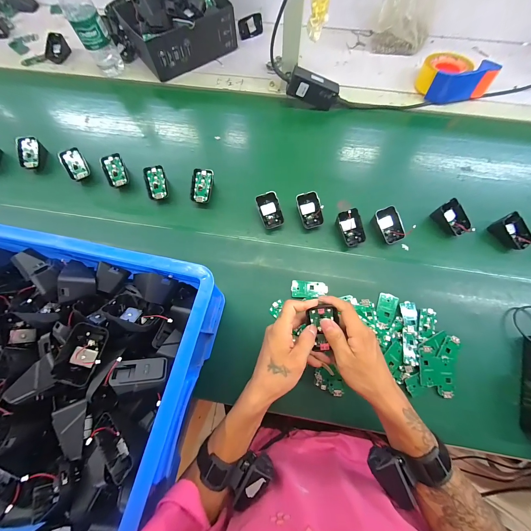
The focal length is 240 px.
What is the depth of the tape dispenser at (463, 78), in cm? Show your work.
Endpoints: (418, 73), (488, 88)
Physical size: about 17.2 cm
Apparent size = sqrt((488 - 418)^2 + (88 - 73)^2) = 72 px
Depth = focal length * physical size / apparent size = 240 * 17.2 / 72 = 57.3 cm
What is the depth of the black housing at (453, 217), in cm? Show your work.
Endpoints: (441, 205), (461, 234)
Physical size: about 7.0 cm
Apparent size = sqrt((461 - 441)^2 + (234 - 205)^2) = 35 px
Depth = focal length * physical size / apparent size = 240 * 7.0 / 35 = 48.0 cm
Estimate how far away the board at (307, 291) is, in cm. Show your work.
Endpoints: (290, 288), (328, 291)
Physical size: about 7.0 cm
Apparent size = sqrt((328 - 290)^2 + (291 - 288)^2) = 38 px
Depth = focal length * physical size / apparent size = 240 * 7.0 / 38 = 44.2 cm
